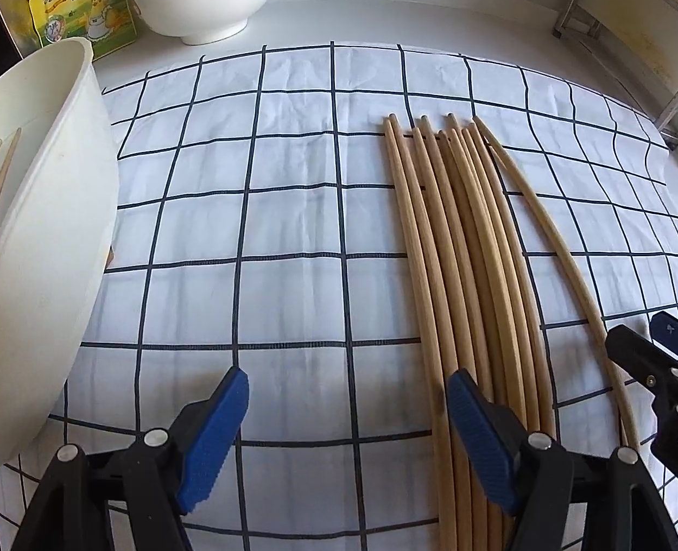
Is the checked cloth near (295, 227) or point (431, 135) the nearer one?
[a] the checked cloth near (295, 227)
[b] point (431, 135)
a
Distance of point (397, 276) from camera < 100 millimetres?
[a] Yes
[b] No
b
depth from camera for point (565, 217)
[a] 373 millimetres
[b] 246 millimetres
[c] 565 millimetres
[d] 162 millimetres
d
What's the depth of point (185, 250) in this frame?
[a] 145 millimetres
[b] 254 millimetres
a
